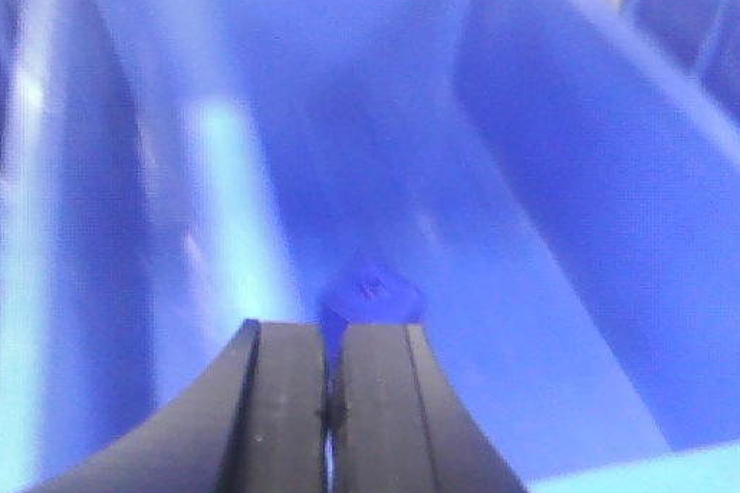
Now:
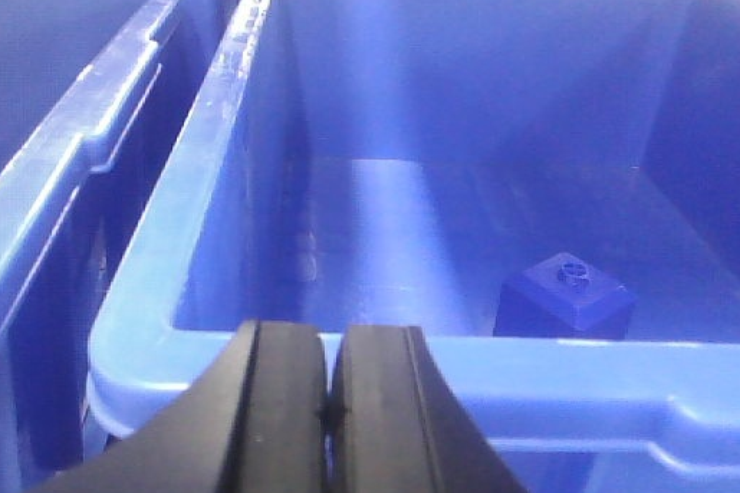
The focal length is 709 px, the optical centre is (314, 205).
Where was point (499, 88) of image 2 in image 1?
[315, 36]
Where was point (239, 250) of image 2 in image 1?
[74, 360]
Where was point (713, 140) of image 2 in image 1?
[503, 81]
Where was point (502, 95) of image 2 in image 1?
[318, 42]
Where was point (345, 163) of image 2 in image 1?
[178, 123]
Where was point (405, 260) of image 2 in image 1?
[244, 237]
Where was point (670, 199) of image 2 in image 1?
[474, 124]
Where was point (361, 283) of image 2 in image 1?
[205, 272]
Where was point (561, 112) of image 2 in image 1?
[375, 51]
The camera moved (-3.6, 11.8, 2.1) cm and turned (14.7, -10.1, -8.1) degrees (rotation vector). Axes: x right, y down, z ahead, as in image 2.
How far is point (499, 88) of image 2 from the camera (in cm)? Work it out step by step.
Same point in image 1: (315, 36)
Lens distortion: small
Without the rotation = (315, 36) rotated by (-14.7, 10.1, 8.1) degrees = (451, 230)
Shift in y = 230 - 88 = 142 px
Pixels from centre = 230 - 205 = 25 px
Depth = (focal length × move down - pixels from centre × move ahead) / shift = (709 × 11.8 - 25 × 2.1) / 142 = (8366.2 - 52.5) / 142 = 8313.7 / 142 = 58.5 cm
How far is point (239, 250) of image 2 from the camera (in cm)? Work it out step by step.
Same point in image 1: (74, 360)
Lens distortion: small
Without the rotation = (74, 360) rotated by (-14.7, 10.1, 8.1) degrees = (159, 524)
Shift in y = 524 - 250 = 274 px
Pixels from centre = 524 - 205 = 319 px
Depth = (focal length × move down - pixels from centre × move ahead) / shift = (709 × 11.8 - 319 × 2.1) / 274 = (8366.2 - 669.9) / 274 = 7696.3 / 274 = 28.1 cm
